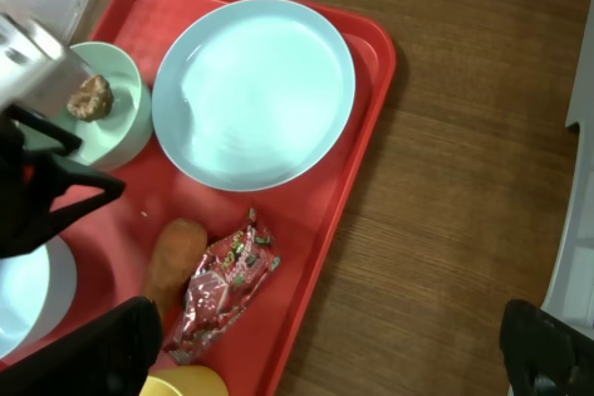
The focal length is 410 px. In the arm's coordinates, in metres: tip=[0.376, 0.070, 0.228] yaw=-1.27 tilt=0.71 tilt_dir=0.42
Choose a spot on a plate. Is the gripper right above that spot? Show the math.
Plate: at (254, 88)
Spot straight below the gripper: (358, 294)
Gap right in the image: about -0.095 m
Gap up in the image: about 0.181 m
Image right, in the arm's axes = (cos(yaw), sin(yaw)) = (cos(-1.27), sin(-1.27)) = (0.296, -0.955)
Image up, in the arm's axes = (-sin(yaw), cos(yaw)) = (0.955, 0.296)
Move = gap right * image right + gap up * image up = -0.095 * (0.296, -0.955) + 0.181 * (0.955, 0.296) = (0.145, 0.144) m
New position = tip + move = (0.376, 0.070) + (0.145, 0.144) = (0.521, 0.214) m
Distance to move = sqrt(0.145^2 + 0.144^2) = 0.204 m
Lined up (within 0.02 m)? 0.204 >= 0.02, so no
